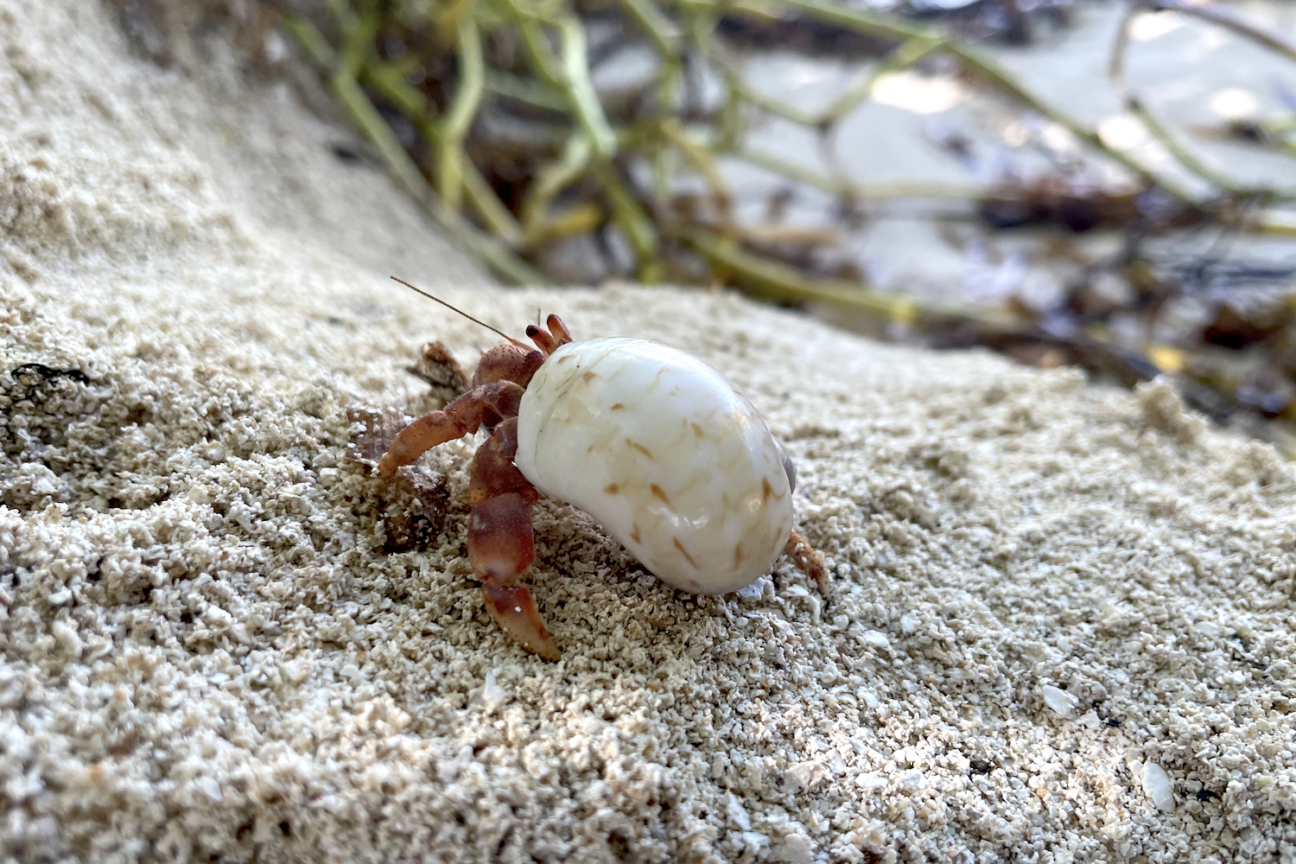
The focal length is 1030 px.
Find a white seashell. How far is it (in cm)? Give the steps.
Location: (658, 460)
Opposite edges: (542, 367), (780, 553)
Apparent size = sqrt((780 - 542)^2 + (553 - 367)^2) = 302 px
Actual size: about 2.1 cm
Distance from the camera = focal length * actual size / apparent size = 1030 * 2.1 / 302 = 7.2 cm
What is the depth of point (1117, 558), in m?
0.09
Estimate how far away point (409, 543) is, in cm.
8.0
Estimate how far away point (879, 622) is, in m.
0.08
